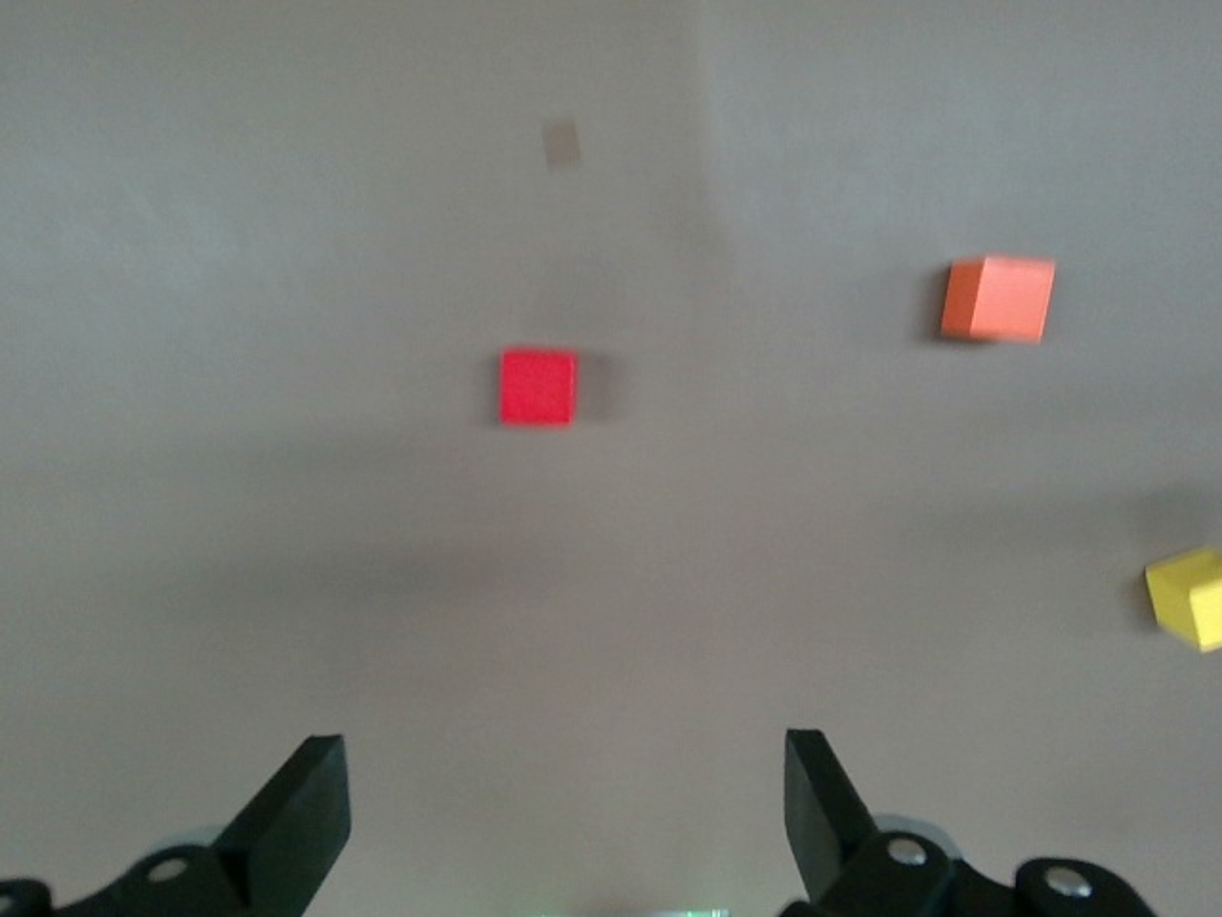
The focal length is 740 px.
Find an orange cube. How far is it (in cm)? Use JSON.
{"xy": [999, 295], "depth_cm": 48.1}
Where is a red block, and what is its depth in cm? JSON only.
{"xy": [537, 377], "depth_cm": 49.0}
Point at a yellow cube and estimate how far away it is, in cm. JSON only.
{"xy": [1186, 583], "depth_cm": 53.3}
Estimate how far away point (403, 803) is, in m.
0.613
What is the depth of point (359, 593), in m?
0.573
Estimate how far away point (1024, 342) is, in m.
0.532
